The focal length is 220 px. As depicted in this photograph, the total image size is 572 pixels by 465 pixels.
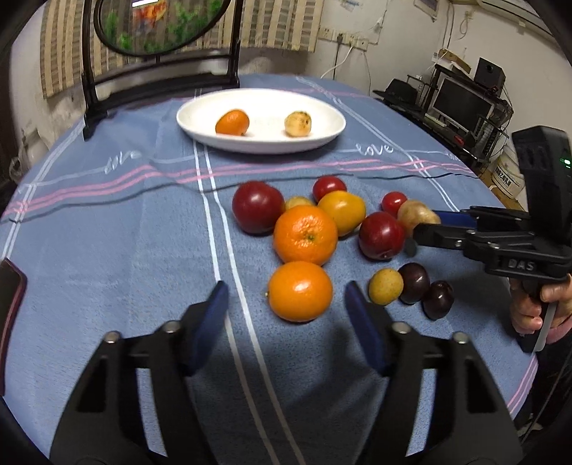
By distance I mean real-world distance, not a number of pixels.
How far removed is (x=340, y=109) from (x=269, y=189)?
0.361 meters

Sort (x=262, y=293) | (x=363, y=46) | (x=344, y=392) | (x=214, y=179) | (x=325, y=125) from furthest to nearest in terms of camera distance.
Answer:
(x=363, y=46) → (x=325, y=125) → (x=214, y=179) → (x=262, y=293) → (x=344, y=392)

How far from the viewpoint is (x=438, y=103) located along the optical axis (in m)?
1.087

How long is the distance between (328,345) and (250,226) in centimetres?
10.1

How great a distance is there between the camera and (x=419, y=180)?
0.272m

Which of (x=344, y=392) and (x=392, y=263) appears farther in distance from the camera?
(x=392, y=263)

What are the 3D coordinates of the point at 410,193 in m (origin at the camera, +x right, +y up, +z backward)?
(0.162, 0.043, -0.251)

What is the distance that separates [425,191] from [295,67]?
3.584 feet

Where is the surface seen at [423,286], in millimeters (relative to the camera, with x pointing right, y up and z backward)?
(103, -44, -137)

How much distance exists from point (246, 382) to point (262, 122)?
0.336 m

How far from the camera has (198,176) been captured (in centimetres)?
21.7

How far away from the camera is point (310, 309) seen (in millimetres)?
117

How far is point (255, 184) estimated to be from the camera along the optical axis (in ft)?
0.543

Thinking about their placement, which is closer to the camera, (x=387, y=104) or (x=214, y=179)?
(x=214, y=179)

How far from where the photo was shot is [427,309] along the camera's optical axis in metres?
0.137

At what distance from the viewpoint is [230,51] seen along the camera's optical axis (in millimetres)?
361

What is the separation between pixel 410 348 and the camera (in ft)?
0.195

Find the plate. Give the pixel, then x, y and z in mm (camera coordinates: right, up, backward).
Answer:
[260,142], at (-26, 88, -218)
